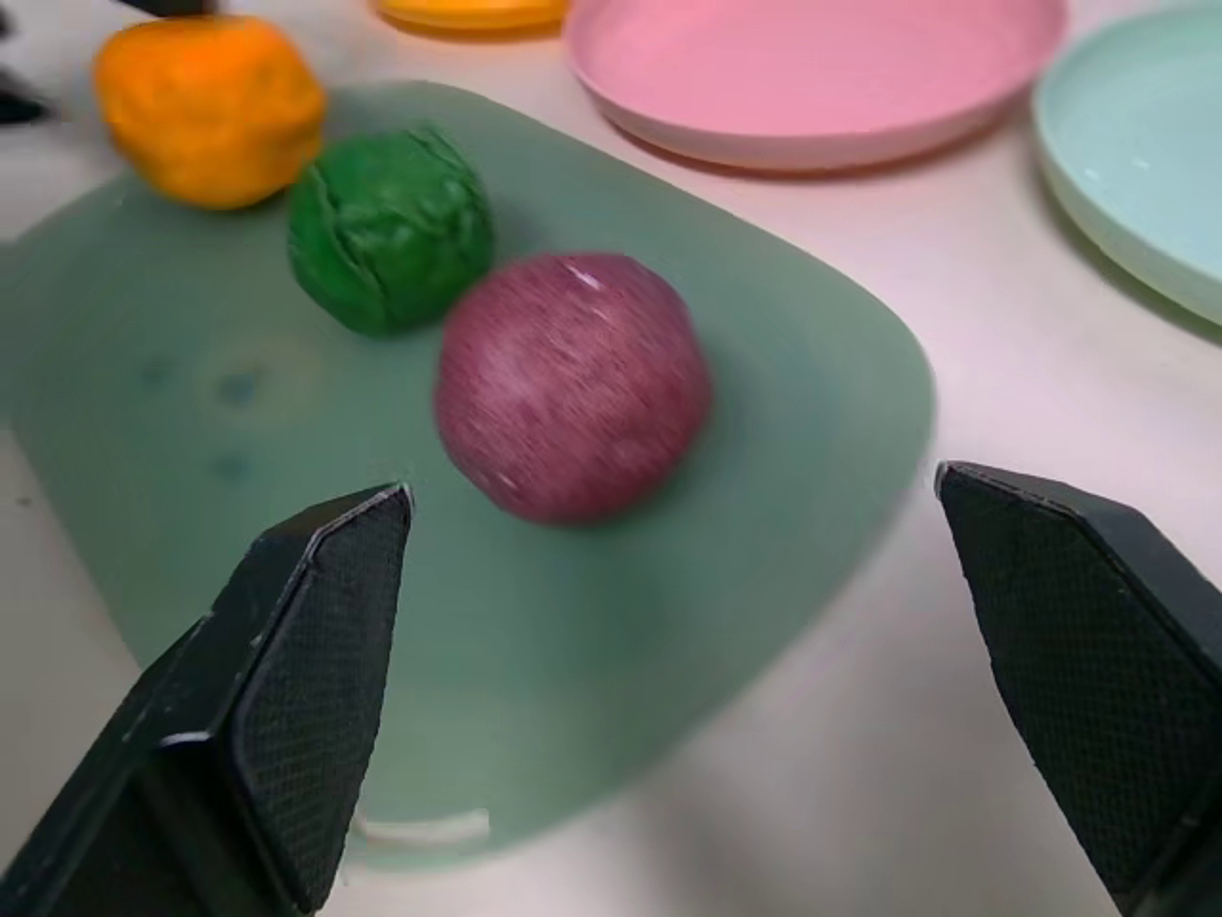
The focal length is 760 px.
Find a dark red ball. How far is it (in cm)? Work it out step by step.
Pixel: (575, 390)
Edges: (436, 388), (711, 388)
Apparent size = 711 - 436 = 275 px
Real size ≈ 5.8 cm
Distance from the camera = focal length × real size / apparent size = 760 × 5.8 / 275 = 16.0 cm
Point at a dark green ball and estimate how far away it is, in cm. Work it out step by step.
Pixel: (388, 211)
Edges: (288, 248), (489, 219)
Apparent size = √((489 - 288)² + (248 - 219)²) = 203 px
Real size ≈ 5.6 cm
Distance from the camera = focal length × real size / apparent size = 760 × 5.6 / 203 = 21.0 cm
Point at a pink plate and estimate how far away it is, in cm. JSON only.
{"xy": [753, 85], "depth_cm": 32.2}
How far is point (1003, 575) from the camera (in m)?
0.09
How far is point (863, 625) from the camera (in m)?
0.17
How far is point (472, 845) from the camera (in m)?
0.14
